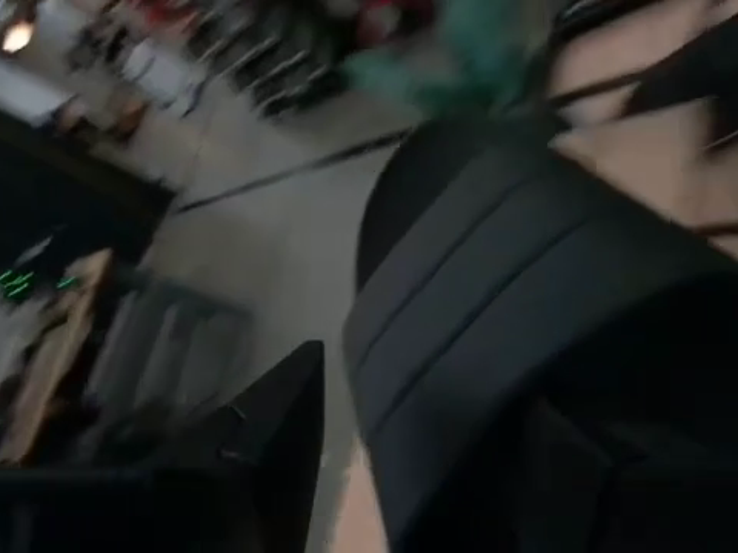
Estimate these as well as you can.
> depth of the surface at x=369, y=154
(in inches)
95.0
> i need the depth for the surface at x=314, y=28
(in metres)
2.705
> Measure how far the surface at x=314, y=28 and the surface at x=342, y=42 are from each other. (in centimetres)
18.0
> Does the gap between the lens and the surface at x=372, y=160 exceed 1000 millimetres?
Yes
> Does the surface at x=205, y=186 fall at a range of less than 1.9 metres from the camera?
No
